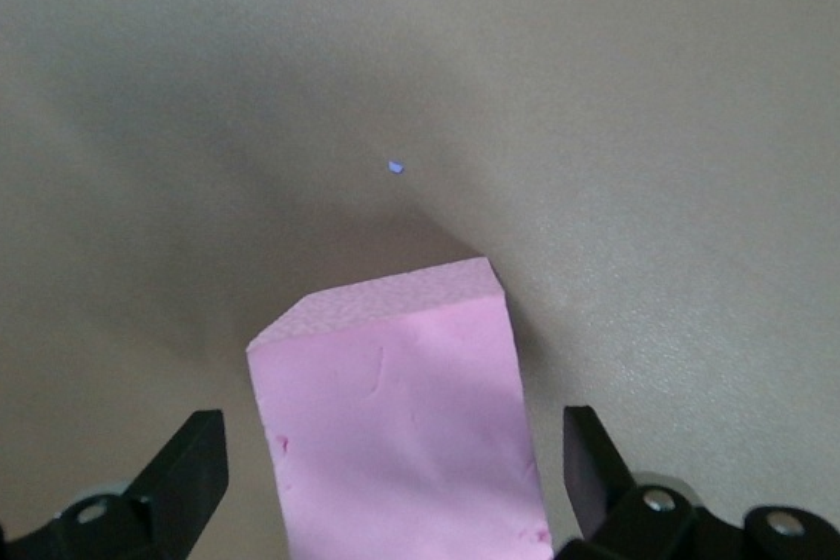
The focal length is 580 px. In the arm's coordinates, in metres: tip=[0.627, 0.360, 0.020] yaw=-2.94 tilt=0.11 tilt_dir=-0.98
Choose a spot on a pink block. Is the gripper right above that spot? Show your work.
Pink block: pixel (389, 389)
Spot straight below the gripper: (396, 415)
Error right in the image ~ 0.003 m
Error up in the image ~ 0.019 m
Image right, in the arm's axes = (cos(yaw), sin(yaw)) = (cos(-2.94), sin(-2.94)) = (-0.980, -0.200)
Image up, in the arm's axes = (-sin(yaw), cos(yaw)) = (0.200, -0.980)
Move = error right * image right + error up * image up = 0.003 * (-0.980, -0.200) + 0.019 * (0.200, -0.980) = (0.001, -0.019) m
Target = tip + move = (0.627, 0.360) + (0.001, -0.019) = (0.628, 0.341) m
Distance to move = sqrt(0.001**2 + (-0.019)**2) = 0.019 m
Lined up (within 0.02 m)? 0.019 < 0.02, so yes
